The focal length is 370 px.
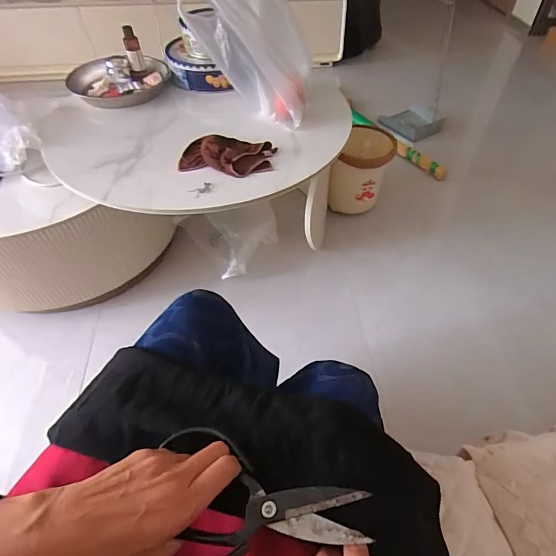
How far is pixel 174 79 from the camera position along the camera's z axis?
3.631 ft

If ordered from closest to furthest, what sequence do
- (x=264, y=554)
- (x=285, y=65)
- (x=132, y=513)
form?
(x=132, y=513)
(x=264, y=554)
(x=285, y=65)

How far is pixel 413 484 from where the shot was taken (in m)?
0.389

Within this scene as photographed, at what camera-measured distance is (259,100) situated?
38.43 inches

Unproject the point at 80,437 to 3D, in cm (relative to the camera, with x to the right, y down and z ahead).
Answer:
(-19.6, 16.0, 40.3)

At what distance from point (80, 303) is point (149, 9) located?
5.056 ft

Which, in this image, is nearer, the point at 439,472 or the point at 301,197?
the point at 439,472

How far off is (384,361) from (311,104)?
2.533ft

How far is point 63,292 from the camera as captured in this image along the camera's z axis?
1071 mm

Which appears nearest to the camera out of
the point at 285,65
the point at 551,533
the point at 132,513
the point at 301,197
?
the point at 132,513

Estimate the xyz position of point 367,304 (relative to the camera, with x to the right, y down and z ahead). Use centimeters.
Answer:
(28.2, 8.0, 114.6)

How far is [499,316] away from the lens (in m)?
1.181

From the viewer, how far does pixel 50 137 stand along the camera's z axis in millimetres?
991

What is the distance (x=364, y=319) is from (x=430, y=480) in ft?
2.392

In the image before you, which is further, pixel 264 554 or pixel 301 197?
pixel 301 197

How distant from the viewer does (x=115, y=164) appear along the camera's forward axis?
34.42 inches

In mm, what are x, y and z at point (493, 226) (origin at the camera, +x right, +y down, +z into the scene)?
(878, -212, 1440)

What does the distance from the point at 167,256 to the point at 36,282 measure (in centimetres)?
39.1

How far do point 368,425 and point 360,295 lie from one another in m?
0.777

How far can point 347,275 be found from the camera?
46.41 inches

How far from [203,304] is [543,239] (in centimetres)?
165.6

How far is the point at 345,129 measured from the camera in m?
0.933

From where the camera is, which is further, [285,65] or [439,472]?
[285,65]
